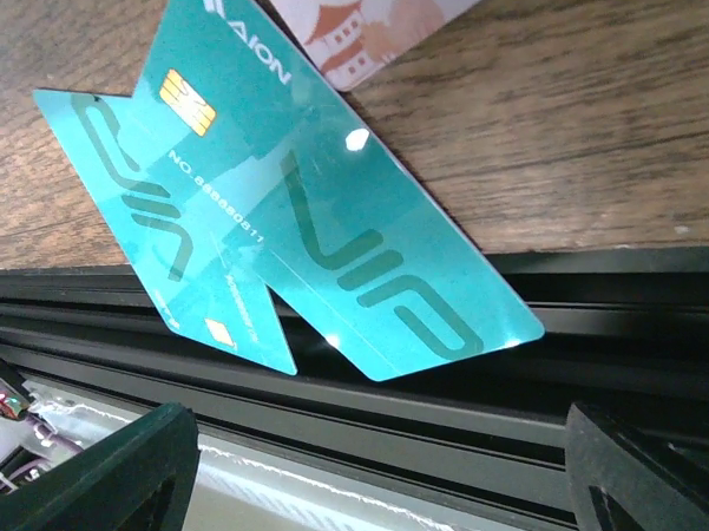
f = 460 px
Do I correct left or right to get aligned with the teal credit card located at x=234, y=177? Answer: left
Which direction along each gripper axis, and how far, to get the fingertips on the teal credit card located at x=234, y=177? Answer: left: 1.2 inches, up: 1.9 inches, forward: 0.9 inches
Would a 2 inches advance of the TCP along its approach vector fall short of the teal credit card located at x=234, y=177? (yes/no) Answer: no
